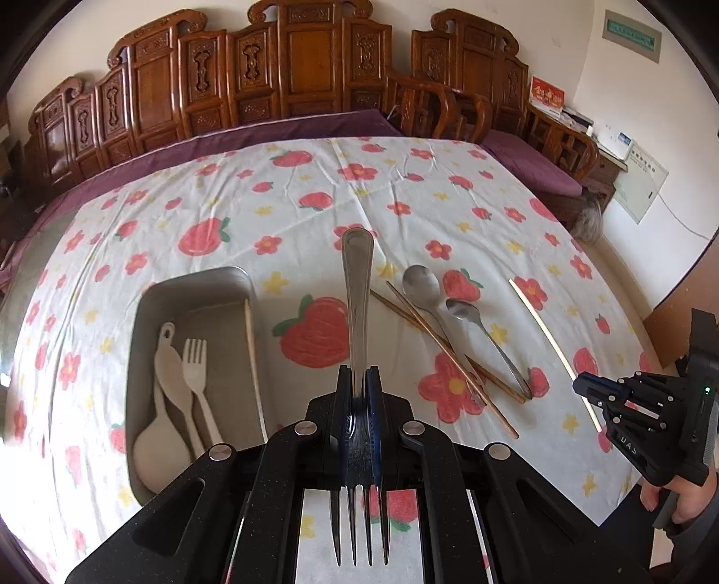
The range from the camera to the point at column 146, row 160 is 29.8 in.
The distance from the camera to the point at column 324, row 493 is 7.1 in.
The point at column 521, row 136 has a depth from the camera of 44.4 in.
